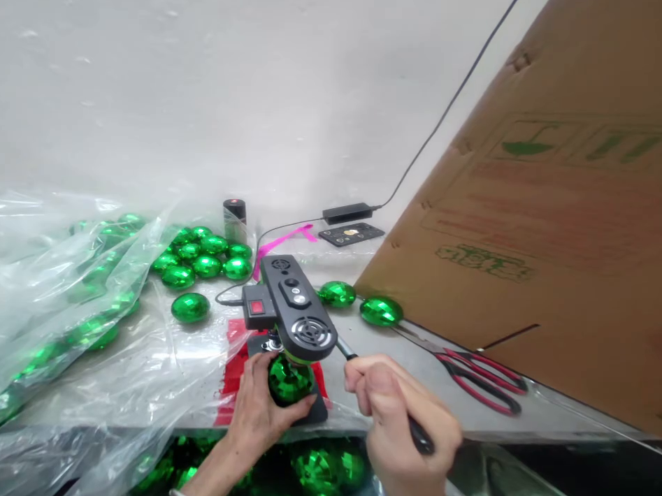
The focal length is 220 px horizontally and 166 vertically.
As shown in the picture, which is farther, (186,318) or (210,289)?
(210,289)

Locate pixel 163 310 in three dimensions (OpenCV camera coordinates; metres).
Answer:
(-0.350, 0.180, 0.384)

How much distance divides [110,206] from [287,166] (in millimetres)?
539

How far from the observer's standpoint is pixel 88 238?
1.002 ft

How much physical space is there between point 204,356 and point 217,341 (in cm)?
3.8

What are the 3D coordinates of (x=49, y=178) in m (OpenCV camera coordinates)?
(-0.745, -0.259, 0.380)

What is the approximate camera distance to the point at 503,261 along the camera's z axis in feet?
1.335

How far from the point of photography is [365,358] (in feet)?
0.631

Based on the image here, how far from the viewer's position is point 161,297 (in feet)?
1.341

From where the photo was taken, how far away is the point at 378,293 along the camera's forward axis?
0.530m

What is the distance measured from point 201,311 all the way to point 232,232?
11.77 inches

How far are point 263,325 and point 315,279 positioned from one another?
0.368 meters

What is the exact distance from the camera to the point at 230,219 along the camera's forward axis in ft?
1.688

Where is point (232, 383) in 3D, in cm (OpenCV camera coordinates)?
(-15.3, 28.9, 32.0)

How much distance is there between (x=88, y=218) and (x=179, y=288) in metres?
0.346

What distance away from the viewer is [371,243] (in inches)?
23.18

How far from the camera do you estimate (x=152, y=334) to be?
0.335 m

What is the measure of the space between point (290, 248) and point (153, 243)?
0.929ft

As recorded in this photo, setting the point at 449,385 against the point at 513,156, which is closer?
the point at 513,156

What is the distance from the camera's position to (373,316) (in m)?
0.487
